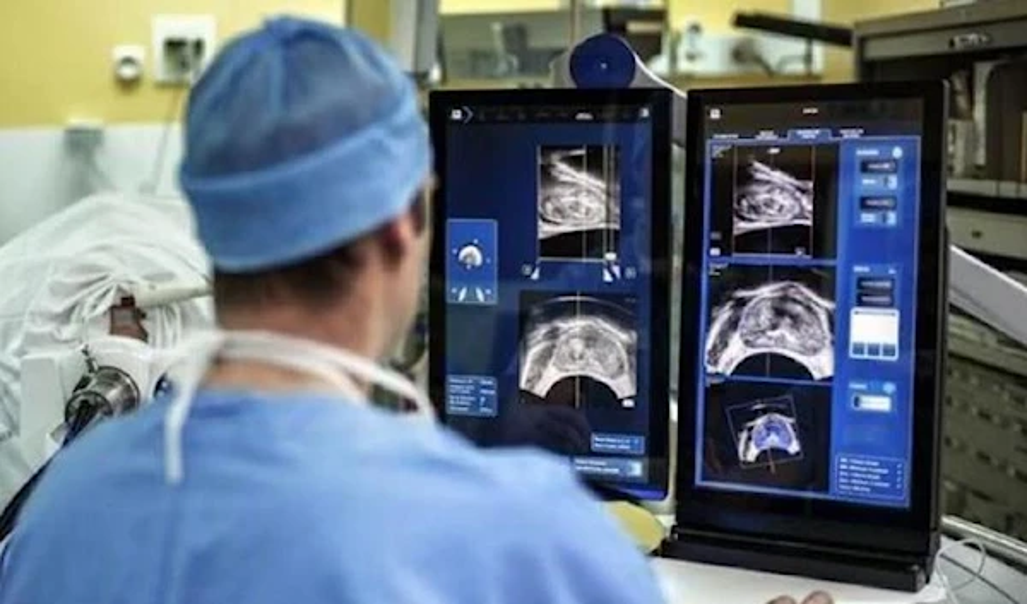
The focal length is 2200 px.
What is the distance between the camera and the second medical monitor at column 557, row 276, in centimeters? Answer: approximately 249.5cm
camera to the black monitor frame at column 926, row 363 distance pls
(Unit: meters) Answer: approximately 2.350m
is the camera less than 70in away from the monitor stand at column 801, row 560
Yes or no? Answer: no
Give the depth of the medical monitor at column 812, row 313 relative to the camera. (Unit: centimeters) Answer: approximately 239.1cm
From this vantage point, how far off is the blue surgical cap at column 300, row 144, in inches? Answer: approximately 69.2in
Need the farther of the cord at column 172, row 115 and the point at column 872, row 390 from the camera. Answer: the cord at column 172, row 115
